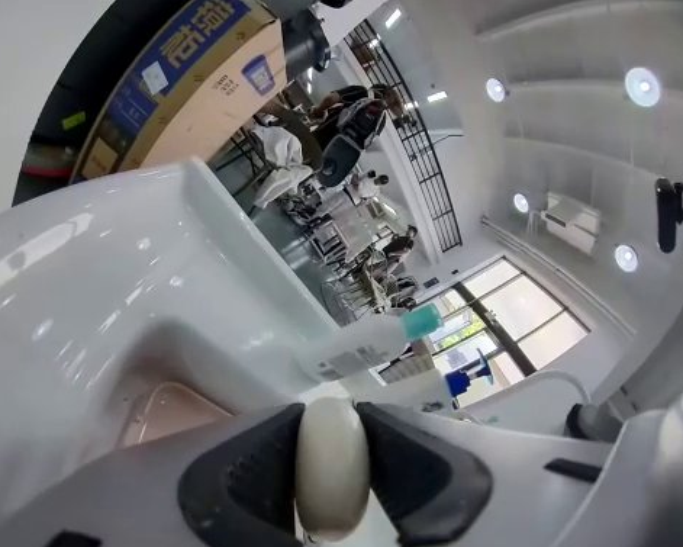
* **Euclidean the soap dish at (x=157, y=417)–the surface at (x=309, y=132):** 1.53 m
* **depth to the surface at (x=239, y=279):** 0.17 m
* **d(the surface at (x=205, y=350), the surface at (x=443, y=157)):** 6.65 m
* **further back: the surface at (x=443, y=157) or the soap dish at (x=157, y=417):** The surface at (x=443, y=157)
